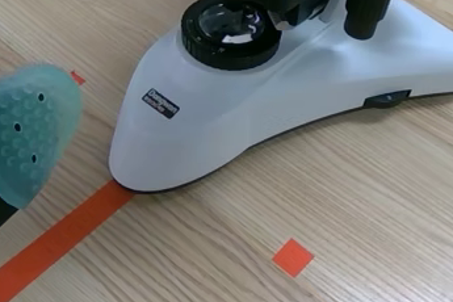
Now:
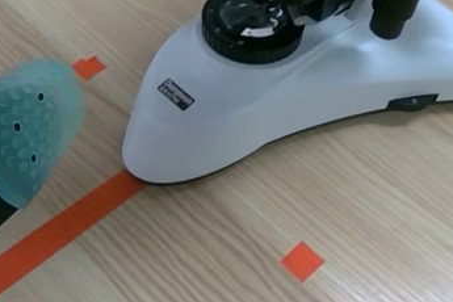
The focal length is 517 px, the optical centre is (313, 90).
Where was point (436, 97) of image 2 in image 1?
[409, 93]
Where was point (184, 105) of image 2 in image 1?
[169, 113]
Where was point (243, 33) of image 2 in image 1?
[224, 40]
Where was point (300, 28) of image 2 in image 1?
[279, 33]
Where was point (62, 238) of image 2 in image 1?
[55, 252]
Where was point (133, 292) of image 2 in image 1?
[130, 299]
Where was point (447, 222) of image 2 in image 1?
[427, 211]
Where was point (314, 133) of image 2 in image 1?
[295, 134]
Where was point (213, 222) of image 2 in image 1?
[203, 226]
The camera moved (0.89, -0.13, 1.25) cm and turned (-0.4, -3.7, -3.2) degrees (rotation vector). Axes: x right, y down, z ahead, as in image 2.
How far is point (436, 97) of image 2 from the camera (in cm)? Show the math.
Same point in image 1: (409, 93)
Lens distortion: small
Corrected for the turn = (409, 93) rotated by (0.4, 3.7, 3.2) degrees = (444, 96)
Parallax in x = 444 - 436 = 8 px, too small to triangulate
Depth by eye: about 40.0 cm
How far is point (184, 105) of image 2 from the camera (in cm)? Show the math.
Same point in image 1: (169, 113)
Lens distortion: small
Corrected for the turn = (169, 113) rotated by (0.4, 3.7, 3.2) degrees = (203, 102)
Parallax in x = 203 - 184 = 19 px
Pixels from centre = 203 - 313 = -110 px
Depth = (focal length * move right - pixels from centre * move ahead) / parallax = (517 * 0.89 - (-110) * 1.25) / 19 = (460.13 - (-137.5)) / 19 = 597.63 / 19 = 31.5 cm
